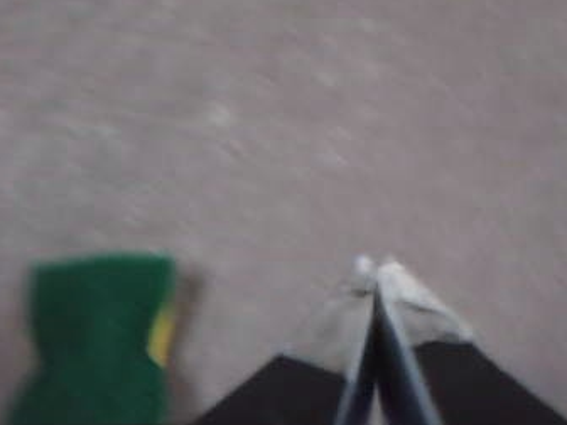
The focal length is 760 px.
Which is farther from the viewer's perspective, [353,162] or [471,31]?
[471,31]

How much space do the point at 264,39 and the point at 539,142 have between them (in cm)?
22.9

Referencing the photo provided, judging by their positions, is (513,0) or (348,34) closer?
(348,34)

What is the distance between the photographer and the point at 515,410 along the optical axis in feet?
0.276

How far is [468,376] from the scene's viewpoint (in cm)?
9.2

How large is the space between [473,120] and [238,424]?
476 millimetres

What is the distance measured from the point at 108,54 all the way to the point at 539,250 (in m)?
0.345

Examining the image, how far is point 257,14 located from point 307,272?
0.274 m

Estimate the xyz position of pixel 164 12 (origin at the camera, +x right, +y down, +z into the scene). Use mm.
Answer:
(-97, -163, 624)

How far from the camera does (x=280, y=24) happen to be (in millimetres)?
614

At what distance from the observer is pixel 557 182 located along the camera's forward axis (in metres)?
0.483

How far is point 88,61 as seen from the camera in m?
0.575

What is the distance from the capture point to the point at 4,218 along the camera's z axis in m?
0.469

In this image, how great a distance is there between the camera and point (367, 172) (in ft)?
1.613

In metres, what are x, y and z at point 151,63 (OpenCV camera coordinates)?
(-0.098, -0.111, 0.574)

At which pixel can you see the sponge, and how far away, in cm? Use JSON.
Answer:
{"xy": [97, 339], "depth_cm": 37.4}

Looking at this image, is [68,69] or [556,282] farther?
[68,69]

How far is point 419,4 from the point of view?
64.1cm
